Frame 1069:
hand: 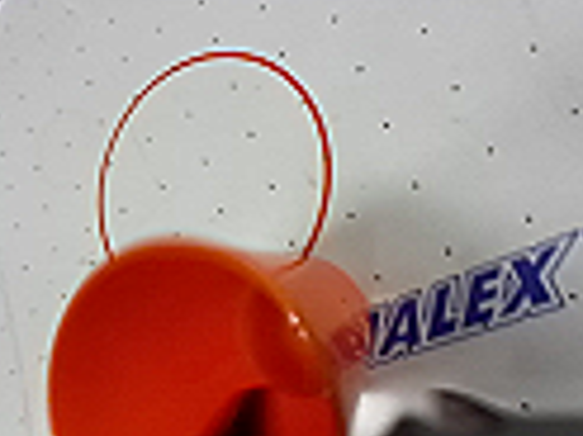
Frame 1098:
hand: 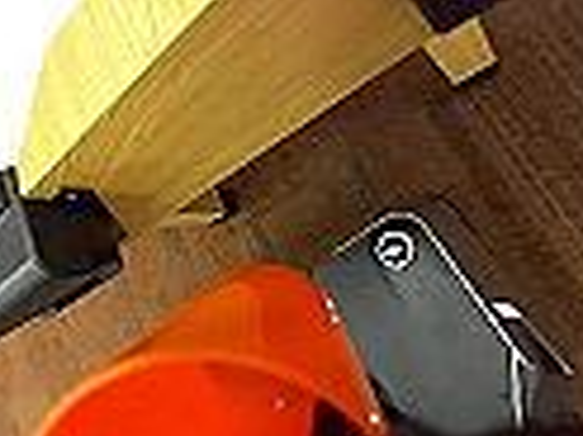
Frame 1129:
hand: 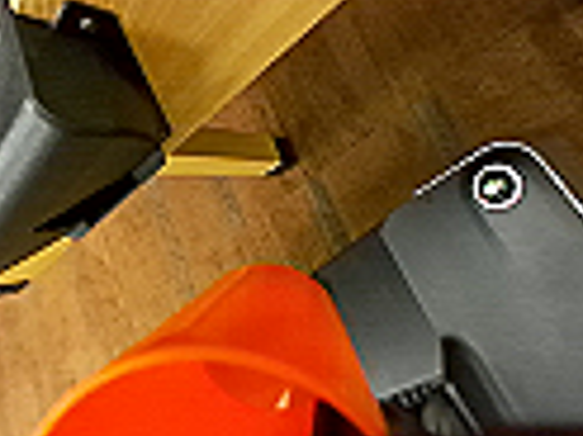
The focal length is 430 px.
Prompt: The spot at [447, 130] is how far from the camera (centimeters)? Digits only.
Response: 82.7

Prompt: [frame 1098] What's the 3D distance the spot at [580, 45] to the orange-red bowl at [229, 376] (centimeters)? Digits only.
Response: 85.3

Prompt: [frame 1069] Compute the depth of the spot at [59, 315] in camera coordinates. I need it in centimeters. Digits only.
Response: 22.1

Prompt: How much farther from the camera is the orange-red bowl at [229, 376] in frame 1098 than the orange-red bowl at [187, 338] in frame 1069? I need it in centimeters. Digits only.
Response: 2.3

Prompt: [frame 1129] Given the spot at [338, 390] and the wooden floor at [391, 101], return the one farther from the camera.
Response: wooden floor at [391, 101]

